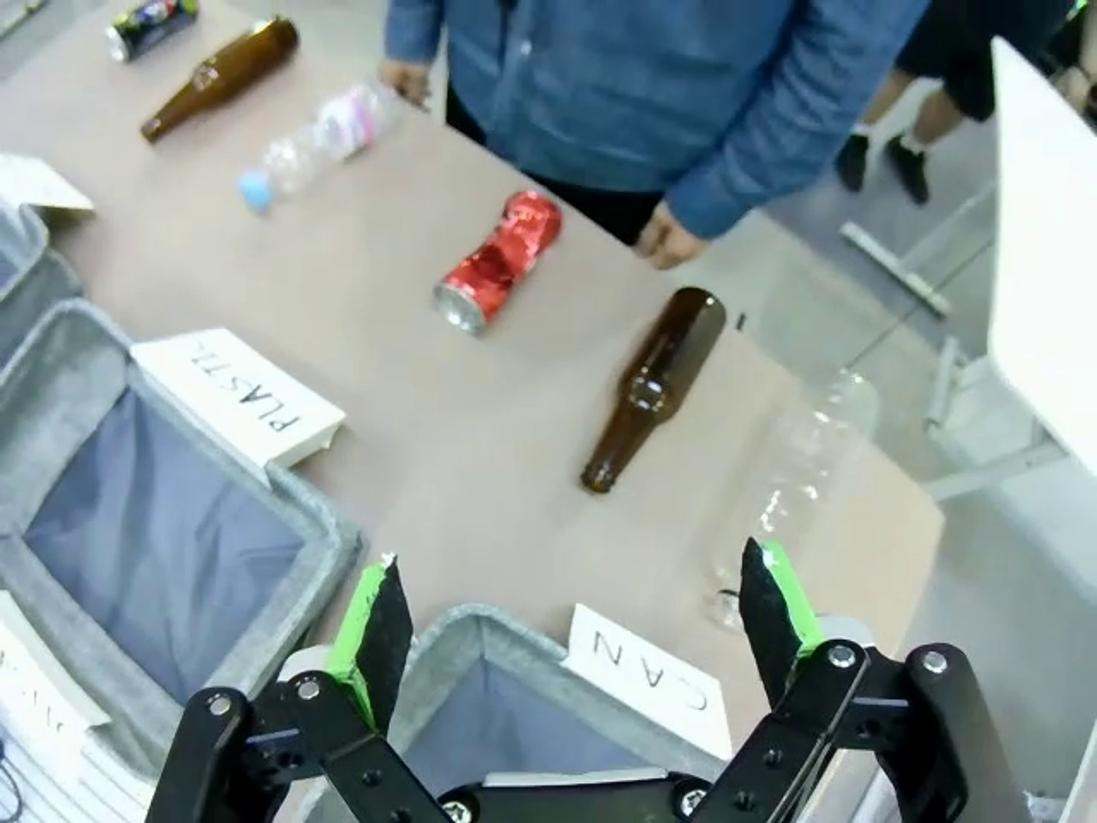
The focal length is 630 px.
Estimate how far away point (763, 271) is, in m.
1.73
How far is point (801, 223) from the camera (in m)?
1.84
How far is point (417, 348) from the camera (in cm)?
49.4
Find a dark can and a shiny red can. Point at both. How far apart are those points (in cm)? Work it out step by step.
Dark can: pixel (151, 26), depth ~ 50.6 cm
Shiny red can: pixel (499, 261), depth ~ 48.4 cm
Offset in the image plane ~ 52.8 cm
Depth offset = 50.6 - 48.4 = 2.2 cm
Total distance = sqrt(offset in the image plane**2 + depth offset**2) = sqrt(52.8**2 + 2.2**2) = 52.8 cm
